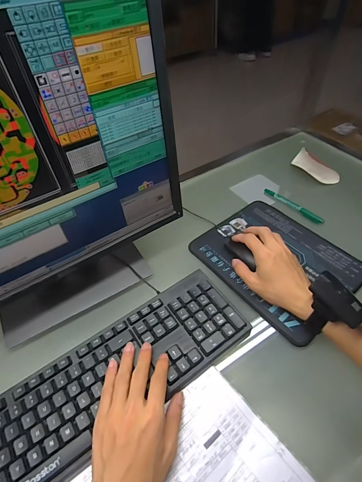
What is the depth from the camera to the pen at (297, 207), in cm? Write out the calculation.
Edge pixels: (264, 189), (323, 223)
Actual size across the view: about 14.1 cm
Apparent size = sqrt((323 - 264)^2 + (223 - 189)^2) = 68 px
Focal length: about 280 px
Distance from the camera = focal length * actual size / apparent size = 280 * 14.1 / 68 = 58.1 cm
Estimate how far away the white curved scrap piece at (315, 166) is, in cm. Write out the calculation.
Edge pixels: (297, 154), (336, 184)
Actual size across the view: about 11.2 cm
Apparent size = sqrt((336 - 297)^2 + (184 - 154)^2) = 49 px
Distance from the camera = focal length * actual size / apparent size = 280 * 11.2 / 49 = 64.0 cm
